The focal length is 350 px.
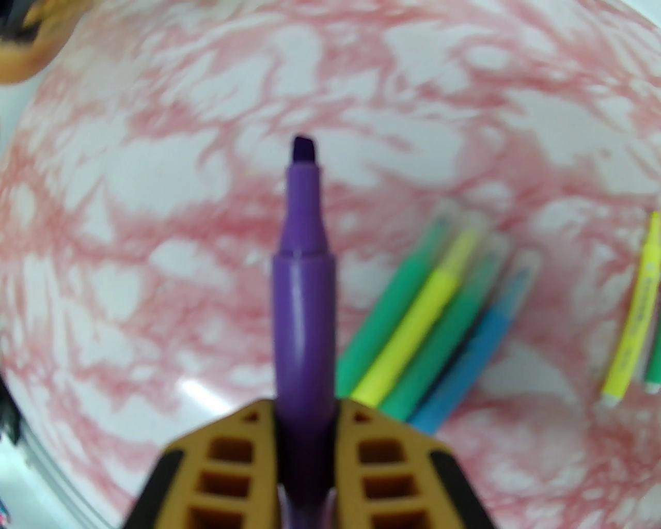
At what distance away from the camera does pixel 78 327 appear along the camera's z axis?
0.747ft

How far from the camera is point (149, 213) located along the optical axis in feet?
0.738

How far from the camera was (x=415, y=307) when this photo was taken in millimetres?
154

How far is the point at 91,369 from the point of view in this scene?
0.711ft

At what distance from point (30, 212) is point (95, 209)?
5.67 inches

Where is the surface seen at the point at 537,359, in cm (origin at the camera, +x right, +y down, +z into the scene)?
(11.9, 5.7, 14.1)

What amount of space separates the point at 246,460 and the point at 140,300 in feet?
0.578

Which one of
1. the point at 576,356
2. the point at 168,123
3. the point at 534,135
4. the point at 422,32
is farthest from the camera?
the point at 168,123

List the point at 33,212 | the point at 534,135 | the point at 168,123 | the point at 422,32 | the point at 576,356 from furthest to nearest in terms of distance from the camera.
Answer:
the point at 33,212 > the point at 168,123 > the point at 422,32 > the point at 534,135 > the point at 576,356

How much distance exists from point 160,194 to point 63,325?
0.151m

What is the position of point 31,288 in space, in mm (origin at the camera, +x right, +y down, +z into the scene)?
(-286, 39, 261)

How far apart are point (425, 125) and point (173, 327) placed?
195mm

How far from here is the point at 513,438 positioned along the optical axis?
13.5 cm

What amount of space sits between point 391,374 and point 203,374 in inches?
4.33

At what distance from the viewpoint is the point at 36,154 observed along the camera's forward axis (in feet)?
1.019

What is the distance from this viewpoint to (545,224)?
0.503ft

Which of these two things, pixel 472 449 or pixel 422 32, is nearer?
pixel 472 449

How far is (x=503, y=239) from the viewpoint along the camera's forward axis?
0.520ft

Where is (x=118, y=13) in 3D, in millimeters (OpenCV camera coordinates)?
(-276, -342, 340)

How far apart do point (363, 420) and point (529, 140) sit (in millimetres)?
181

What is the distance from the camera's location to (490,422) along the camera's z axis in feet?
0.464

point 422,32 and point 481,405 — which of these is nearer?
point 481,405

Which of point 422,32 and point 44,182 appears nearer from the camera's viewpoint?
point 422,32
